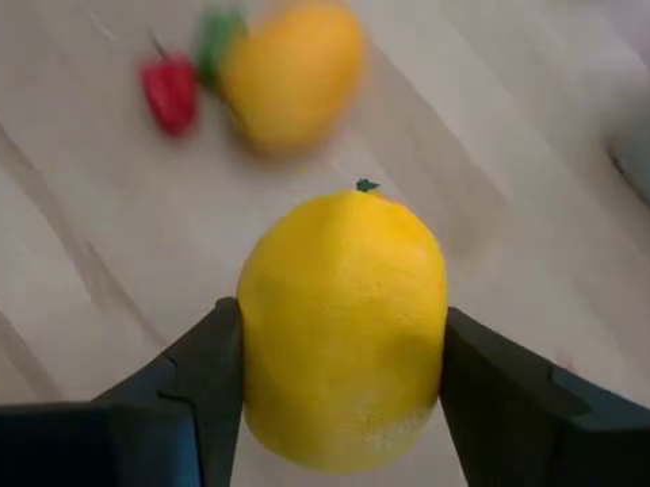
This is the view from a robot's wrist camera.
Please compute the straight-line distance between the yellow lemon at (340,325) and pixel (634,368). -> around 23.5 cm
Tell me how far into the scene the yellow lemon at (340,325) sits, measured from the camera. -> around 8.5 cm
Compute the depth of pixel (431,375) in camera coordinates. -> around 9.3 cm
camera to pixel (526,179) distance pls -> around 25.3 cm
